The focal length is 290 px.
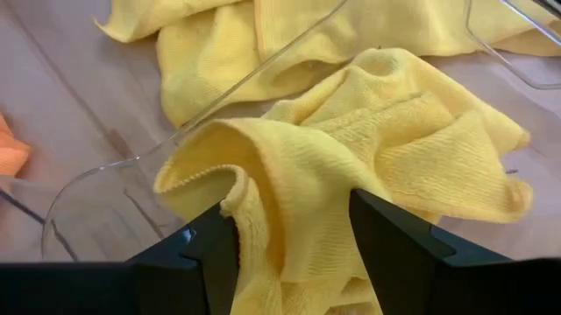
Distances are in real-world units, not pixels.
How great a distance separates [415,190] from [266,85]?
15.1 centimetres

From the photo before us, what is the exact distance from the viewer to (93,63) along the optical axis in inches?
10.49

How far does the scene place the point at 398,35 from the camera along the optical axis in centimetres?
23.7

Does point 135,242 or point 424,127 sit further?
point 135,242

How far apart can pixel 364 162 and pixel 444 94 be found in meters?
0.08

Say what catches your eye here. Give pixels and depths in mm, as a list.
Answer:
- yellow towel [385,166]: 137 mm

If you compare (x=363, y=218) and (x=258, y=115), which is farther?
(x=258, y=115)

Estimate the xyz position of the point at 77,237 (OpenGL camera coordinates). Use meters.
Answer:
(-0.162, -0.065, -0.228)

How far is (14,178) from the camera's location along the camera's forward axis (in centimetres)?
23.5

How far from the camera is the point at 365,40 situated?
0.795 ft

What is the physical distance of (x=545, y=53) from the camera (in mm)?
238

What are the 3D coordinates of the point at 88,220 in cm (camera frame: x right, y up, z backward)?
(-15.4, -5.3, -23.0)

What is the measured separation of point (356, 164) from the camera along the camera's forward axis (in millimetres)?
121

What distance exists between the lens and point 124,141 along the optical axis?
24.6 cm

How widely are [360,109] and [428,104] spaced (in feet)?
0.11

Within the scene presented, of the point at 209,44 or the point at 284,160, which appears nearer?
the point at 284,160

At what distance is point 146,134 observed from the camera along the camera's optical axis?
0.25 m

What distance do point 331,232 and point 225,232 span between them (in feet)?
0.21
